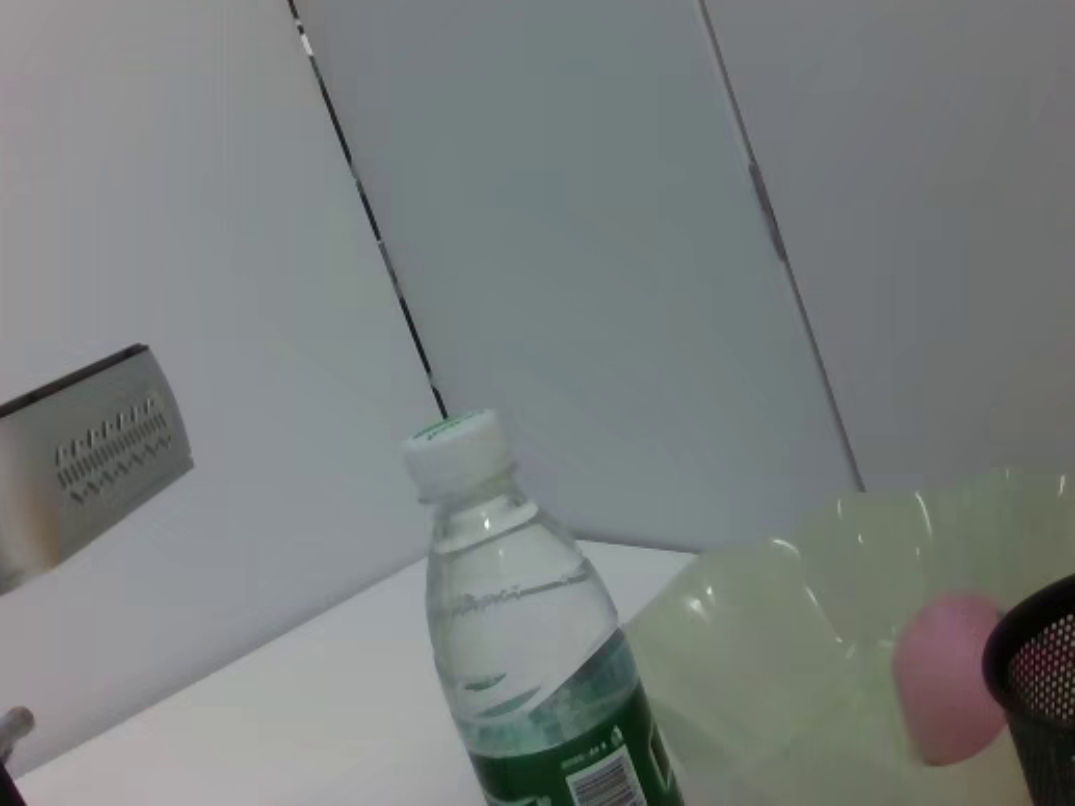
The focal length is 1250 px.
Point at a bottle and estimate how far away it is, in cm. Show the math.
Pixel: (535, 642)
Edge pixels: (435, 660), (609, 596)
Apparent size = √((609 − 435)² + (660 − 596)²) = 185 px
True size ≈ 5.8 cm
Distance from the camera = focal length × true size / apparent size = 1250 × 5.8 / 185 = 39.2 cm
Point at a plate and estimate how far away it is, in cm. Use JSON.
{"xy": [795, 622], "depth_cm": 52.7}
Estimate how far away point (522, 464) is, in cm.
87.7
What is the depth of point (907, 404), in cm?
56.3
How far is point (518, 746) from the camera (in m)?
0.379
